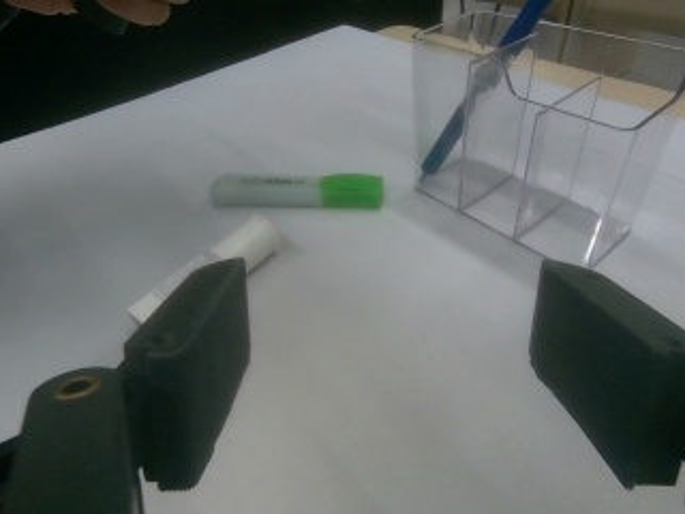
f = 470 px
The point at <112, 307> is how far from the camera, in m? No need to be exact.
0.27 m
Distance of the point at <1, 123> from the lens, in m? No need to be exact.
0.72 m
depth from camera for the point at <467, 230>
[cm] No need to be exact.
29 cm
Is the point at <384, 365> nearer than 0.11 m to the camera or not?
nope
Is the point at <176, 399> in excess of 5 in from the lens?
nope
